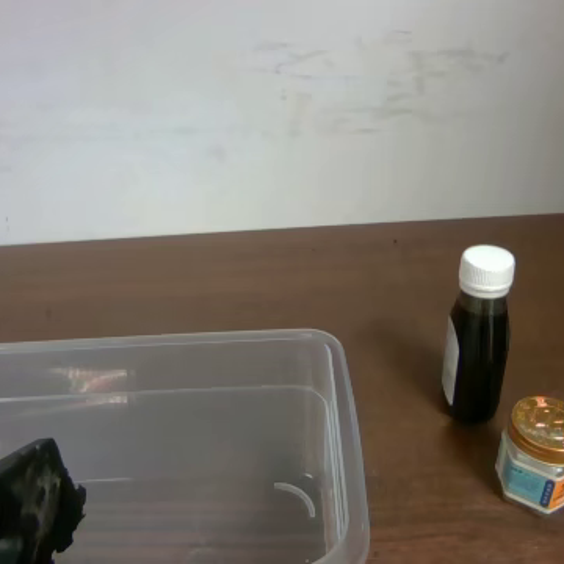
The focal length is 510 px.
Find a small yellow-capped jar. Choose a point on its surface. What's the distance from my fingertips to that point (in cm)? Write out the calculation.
Where the fingertips would meet: pixel (306, 466), depth ~ 9.5 cm
Small yellow-capped jar: pixel (542, 462), depth ~ 25.7 cm
Forward = object depth - fingertip depth = 25.7 - 9.5 = 16.2 cm
Right of the fingertips ~ 12.0 cm
Down from the fingertips ~ 5.8 cm
Straight-line distance = sqrt(forward**2 + right**2 + down**2) = sqrt(16.2**2 + 12.0**2 + 5.8**2) = 21.0 cm
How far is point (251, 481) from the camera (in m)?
0.301
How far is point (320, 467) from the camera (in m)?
0.290
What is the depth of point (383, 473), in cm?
30.1
